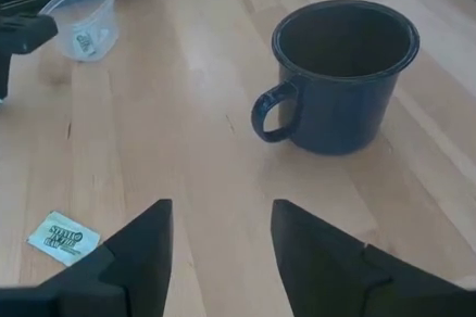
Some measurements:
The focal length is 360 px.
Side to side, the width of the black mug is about 8.5 cm.
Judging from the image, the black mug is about 12.8 cm long.
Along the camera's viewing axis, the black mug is 30.4 cm out.
